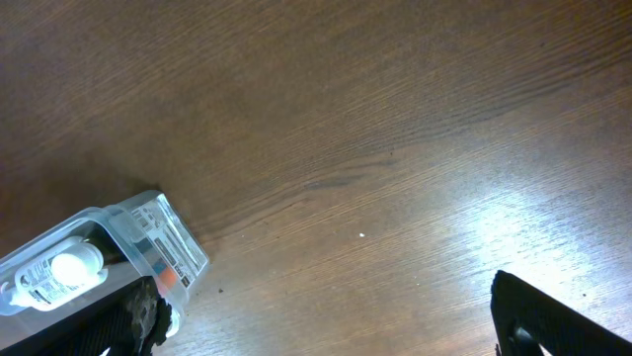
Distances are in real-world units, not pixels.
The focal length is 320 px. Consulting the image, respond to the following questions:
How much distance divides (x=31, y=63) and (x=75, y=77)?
0.158 ft

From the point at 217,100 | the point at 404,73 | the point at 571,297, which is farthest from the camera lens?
the point at 571,297

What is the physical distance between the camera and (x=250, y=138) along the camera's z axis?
328mm

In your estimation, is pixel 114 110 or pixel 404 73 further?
pixel 114 110

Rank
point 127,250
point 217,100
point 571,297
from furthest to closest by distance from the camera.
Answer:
point 571,297 > point 217,100 > point 127,250

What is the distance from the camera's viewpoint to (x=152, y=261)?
28.0 centimetres

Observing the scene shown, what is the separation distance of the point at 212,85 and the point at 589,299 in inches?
17.90

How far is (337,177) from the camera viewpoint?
1.085ft

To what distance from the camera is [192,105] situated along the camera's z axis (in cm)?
32.4

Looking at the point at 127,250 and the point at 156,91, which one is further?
the point at 156,91

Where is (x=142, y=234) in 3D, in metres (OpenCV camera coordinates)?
(-0.152, 0.052, 0.284)

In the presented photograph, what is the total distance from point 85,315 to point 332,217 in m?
0.283

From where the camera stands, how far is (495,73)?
0.290 metres

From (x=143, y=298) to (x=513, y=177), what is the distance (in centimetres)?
33.6

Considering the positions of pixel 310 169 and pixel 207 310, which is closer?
pixel 310 169

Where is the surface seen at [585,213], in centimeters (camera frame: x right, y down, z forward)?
(27.2, 3.6, 31.7)

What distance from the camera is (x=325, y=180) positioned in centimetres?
33.3

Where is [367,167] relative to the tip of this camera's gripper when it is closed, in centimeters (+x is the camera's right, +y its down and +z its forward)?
(5.6, -4.4, 23.0)

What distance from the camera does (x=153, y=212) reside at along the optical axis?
0.315 metres

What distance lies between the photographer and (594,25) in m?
0.272

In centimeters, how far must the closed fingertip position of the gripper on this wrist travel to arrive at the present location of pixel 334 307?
30.3

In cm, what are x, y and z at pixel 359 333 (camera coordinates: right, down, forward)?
(5.6, 18.7, 38.1)

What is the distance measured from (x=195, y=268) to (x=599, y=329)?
33.4 centimetres

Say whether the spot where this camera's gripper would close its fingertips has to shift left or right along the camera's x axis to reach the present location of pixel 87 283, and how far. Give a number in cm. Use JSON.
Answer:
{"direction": "left", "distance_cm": 18.4}

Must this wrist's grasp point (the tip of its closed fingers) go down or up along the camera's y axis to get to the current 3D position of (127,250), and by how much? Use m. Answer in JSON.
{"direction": "down", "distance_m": 0.026}

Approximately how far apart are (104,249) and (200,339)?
0.656 ft

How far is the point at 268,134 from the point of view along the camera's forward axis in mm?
325
